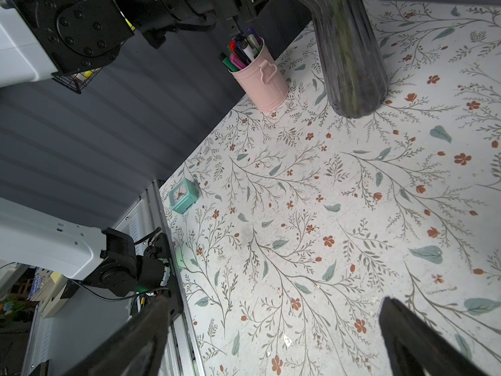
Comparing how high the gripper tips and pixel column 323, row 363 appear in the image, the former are higher.
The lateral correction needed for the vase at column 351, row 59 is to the right.
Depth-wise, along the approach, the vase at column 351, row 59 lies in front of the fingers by 29 centimetres.
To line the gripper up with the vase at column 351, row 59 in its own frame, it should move 10 centimetres to the right and 10 centimetres up.
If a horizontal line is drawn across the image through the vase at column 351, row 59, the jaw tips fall below it.
